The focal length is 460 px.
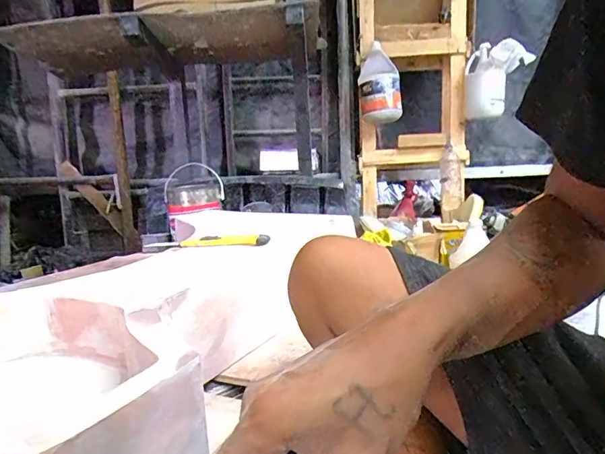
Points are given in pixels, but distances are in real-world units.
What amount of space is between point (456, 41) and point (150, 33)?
1169 millimetres

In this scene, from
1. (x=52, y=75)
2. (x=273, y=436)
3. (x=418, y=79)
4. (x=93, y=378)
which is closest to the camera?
(x=273, y=436)

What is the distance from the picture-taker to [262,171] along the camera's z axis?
1991mm

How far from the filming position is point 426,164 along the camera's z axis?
1926mm

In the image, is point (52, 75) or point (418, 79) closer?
point (52, 75)

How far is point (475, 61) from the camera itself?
5.876ft

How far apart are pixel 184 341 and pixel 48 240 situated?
2.03 m

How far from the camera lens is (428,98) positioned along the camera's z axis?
207.7 centimetres

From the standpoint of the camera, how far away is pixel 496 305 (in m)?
0.28

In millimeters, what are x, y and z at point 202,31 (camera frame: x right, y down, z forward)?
(-283, -553, 1312)

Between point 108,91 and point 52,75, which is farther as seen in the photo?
point 108,91

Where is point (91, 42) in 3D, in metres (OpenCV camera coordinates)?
(-0.581, -0.510, 1.281)

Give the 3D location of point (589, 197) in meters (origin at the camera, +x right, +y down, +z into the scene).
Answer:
(0.227, -0.024, 0.368)

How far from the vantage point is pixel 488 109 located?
1.73m

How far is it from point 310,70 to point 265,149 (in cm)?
36.3

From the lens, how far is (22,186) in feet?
6.05

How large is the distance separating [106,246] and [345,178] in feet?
3.59

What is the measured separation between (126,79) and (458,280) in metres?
1.73

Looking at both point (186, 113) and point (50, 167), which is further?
point (50, 167)

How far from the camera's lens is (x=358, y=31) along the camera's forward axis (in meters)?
1.90

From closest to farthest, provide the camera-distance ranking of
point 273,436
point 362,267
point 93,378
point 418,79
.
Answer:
point 273,436 < point 362,267 < point 93,378 < point 418,79

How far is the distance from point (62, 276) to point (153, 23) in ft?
2.33

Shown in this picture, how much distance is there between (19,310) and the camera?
527 mm
